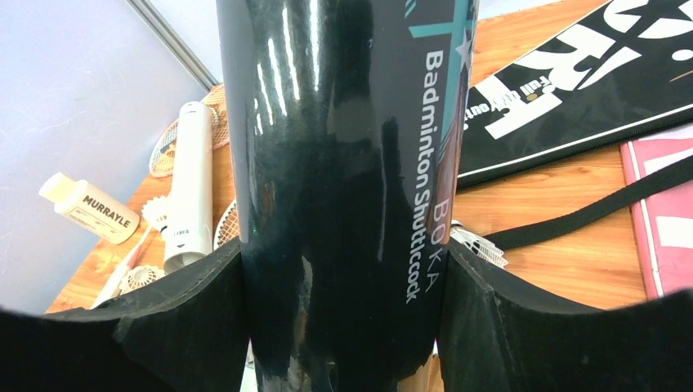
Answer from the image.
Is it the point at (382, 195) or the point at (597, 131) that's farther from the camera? point at (597, 131)
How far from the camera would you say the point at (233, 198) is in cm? 60.2
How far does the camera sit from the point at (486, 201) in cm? 38.3
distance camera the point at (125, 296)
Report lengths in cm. 7.9
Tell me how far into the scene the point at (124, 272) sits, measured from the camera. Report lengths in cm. 58.4
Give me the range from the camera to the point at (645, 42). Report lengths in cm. 38.1
